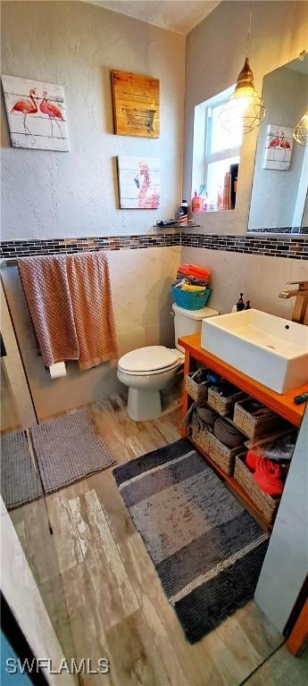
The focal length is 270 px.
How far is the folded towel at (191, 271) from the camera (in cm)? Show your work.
Edge pixels: (178, 268), (210, 274)
Real size: about 22.3 cm
Size in pixels = sqrt((210 - 178)^2 + (274 - 268)^2) = 33 px
Depth = focal length * real size / size in pixels = 270 * 22.3 / 33 = 182.5 cm
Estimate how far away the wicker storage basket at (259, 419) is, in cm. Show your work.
Edge pixels: (235, 402), (275, 430)
Real size: about 20.8 cm
Size in pixels = sqrt((275 - 235)^2 + (430 - 402)^2) = 49 px
Depth = focal length * real size / size in pixels = 270 * 20.8 / 49 = 114.6 cm
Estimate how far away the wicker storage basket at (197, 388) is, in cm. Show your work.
Edge pixels: (199, 368), (203, 403)
Real size: about 18.9 cm
Size in pixels = sqrt((203 - 199)^2 + (403 - 368)^2) = 35 px
Depth = focal length * real size / size in pixels = 270 * 18.9 / 35 = 145.8 cm
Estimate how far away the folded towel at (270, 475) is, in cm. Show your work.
Edge pixels: (270, 460), (270, 495)
Real size: about 14.4 cm
Size in pixels = 495 - 460 = 35 px
Depth = focal length * real size / size in pixels = 270 * 14.4 / 35 = 111.1 cm
